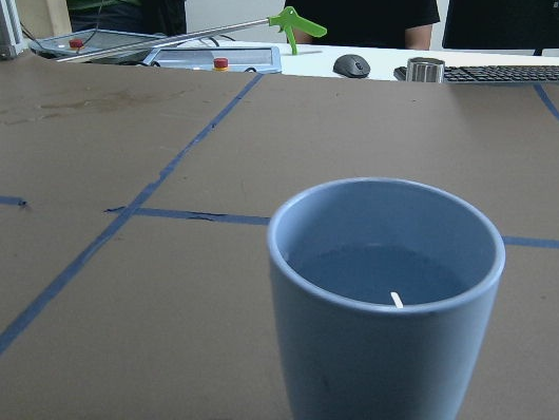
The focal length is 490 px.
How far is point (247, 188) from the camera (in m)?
0.41
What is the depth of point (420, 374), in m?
0.14
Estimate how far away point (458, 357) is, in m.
0.14
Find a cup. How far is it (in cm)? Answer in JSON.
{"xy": [385, 266], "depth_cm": 20.4}
